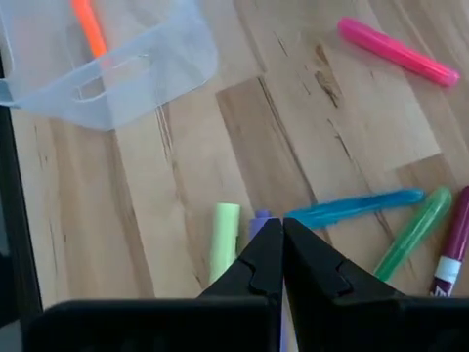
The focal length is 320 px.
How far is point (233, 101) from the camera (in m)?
0.244
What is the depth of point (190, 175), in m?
0.241
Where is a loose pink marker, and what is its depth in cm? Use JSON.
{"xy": [396, 51], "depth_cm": 21.7}
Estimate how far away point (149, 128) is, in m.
0.254
